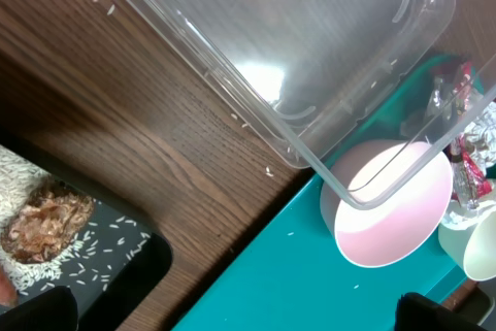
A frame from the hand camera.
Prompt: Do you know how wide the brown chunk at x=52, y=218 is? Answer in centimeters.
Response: approx. 3.6 cm

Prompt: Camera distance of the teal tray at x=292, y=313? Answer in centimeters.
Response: approx. 37.1 cm

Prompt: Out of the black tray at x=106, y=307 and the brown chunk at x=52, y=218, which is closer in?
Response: the brown chunk

